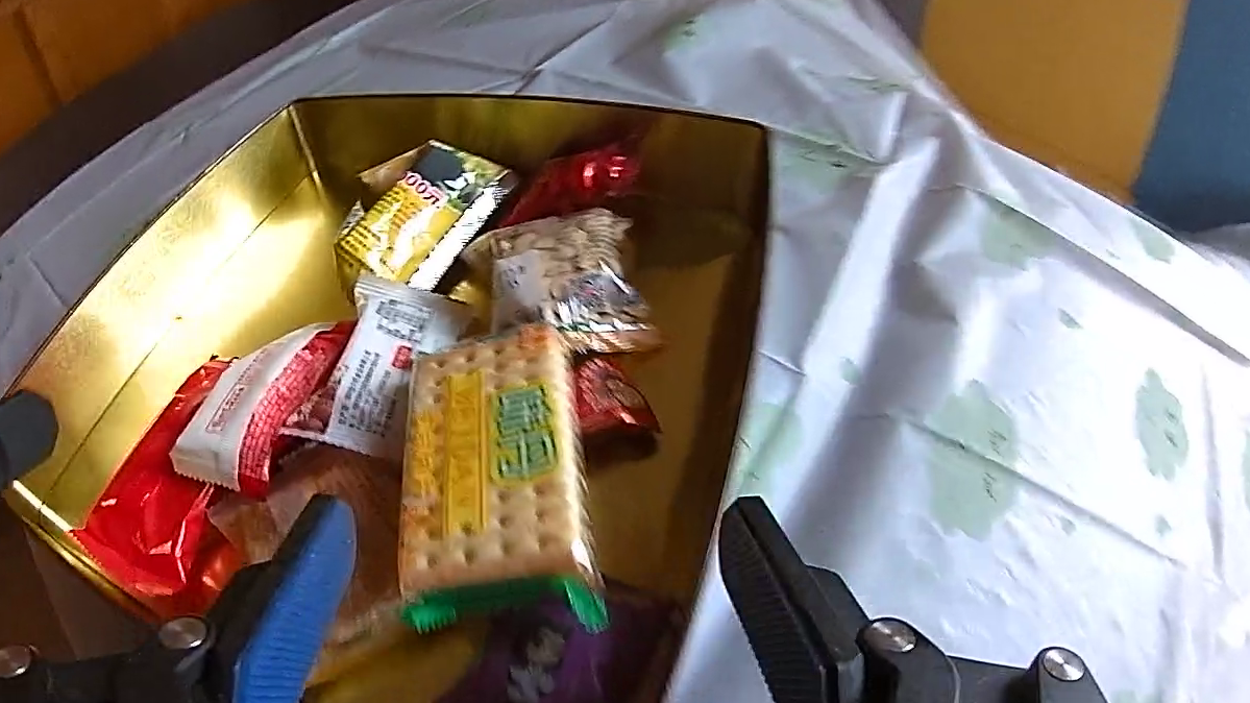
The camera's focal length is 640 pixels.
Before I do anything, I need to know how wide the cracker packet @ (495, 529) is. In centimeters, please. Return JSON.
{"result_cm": 4.5}
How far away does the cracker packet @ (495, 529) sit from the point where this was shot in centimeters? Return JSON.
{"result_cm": 14.2}
